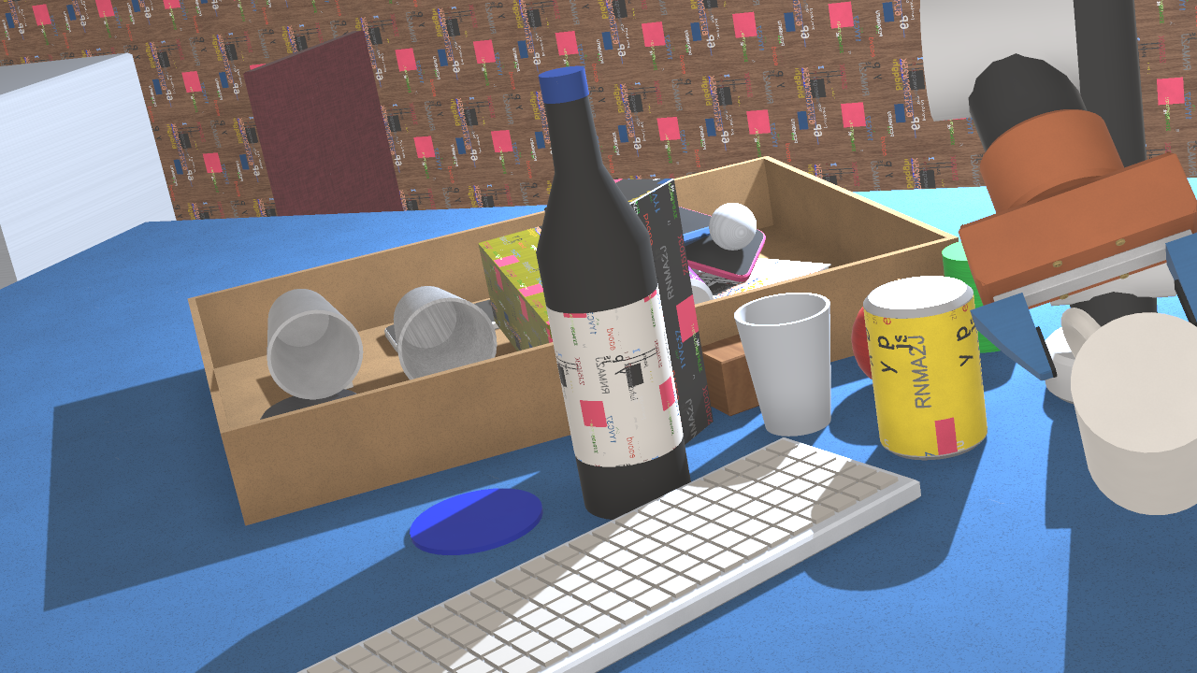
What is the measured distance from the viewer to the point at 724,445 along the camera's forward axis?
3.934 ft

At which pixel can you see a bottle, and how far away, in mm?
(605,318), 1061 mm

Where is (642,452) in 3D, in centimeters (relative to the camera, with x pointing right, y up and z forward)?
(3.0, -7.8, 109.3)

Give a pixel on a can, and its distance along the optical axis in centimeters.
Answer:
(926, 367), 108.8 centimeters

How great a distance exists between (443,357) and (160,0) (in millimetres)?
4479

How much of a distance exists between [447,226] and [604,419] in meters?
0.902

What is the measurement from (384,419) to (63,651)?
0.927 ft

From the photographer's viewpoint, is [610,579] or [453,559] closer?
[610,579]

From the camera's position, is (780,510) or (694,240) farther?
(694,240)

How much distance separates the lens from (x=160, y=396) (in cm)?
153.1

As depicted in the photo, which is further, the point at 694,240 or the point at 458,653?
the point at 694,240

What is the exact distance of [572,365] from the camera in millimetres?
1082

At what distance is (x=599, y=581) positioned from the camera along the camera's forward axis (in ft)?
3.264

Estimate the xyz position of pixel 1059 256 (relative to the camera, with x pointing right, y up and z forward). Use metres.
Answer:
(0.245, 0.042, 0.870)

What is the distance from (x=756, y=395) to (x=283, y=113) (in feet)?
9.245

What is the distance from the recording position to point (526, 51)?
5066 mm

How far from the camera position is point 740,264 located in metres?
1.474

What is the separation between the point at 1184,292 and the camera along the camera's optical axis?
0.861 metres

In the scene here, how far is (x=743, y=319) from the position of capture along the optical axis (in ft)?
3.946
